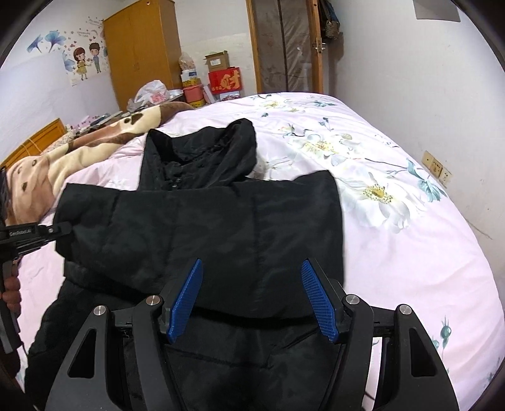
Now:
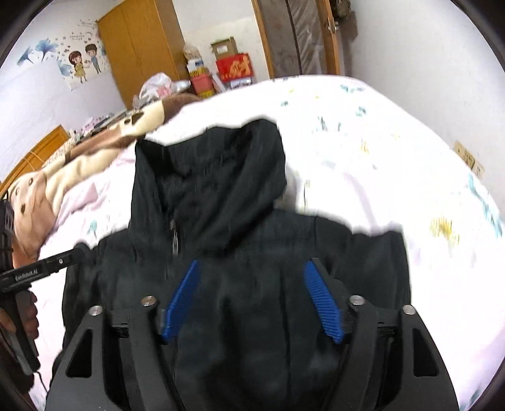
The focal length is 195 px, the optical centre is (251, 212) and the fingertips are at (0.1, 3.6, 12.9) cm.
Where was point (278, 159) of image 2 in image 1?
[252, 145]
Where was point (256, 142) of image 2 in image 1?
[238, 133]
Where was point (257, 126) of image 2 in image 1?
[239, 123]
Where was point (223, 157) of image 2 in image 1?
[213, 147]
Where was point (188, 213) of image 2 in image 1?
[185, 183]
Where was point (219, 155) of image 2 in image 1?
[210, 146]
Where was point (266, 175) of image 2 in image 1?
[242, 156]
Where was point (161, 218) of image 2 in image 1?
[165, 186]
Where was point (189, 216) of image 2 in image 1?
[186, 184]
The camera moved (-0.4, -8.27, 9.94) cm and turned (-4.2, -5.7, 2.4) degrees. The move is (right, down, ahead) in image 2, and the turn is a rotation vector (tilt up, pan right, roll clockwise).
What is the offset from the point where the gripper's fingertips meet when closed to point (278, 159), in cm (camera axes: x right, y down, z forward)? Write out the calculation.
Match in image 1: (252, 145)
Lens distortion: small
Corrected for the turn = (252, 145) rotated by (4.2, 5.7, -2.4) degrees = (269, 128)
Disparity in y = 128 - 159 = -31 px
Pixels from centre = 128 - 212 = -84 px
Depth = (focal length * move down - pixels from centre * move ahead) / disparity = (195 * (-8.27) - (-84) * 9.94) / (-31) = (-1612.65 - (-834.96)) / (-31) = -777.69 / (-31) = 25.1 cm
Right of the camera: about 3.6 cm
Down from the camera: about -7.0 cm
Offset = (right, down, depth) - fingertips = (3.6, -7.0, 25.1) - (0.1, 3.6, 12.9) = (3.5, -10.6, 12.2) cm
If I closed now, would that point be between the fingertips? no
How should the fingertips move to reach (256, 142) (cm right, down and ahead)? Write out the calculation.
Match in image 1: (238, 133)
Lens distortion: too large to triangulate
Depth by eye: about 23.4 cm
Right of the camera: about 0.6 cm
Down from the camera: about -8.8 cm
Offset = (right, down, depth) - fingertips = (0.6, -8.8, 23.4) - (0.1, 3.6, 12.9) = (0.5, -12.4, 10.5) cm
If I closed now, would that point be between the fingertips? no
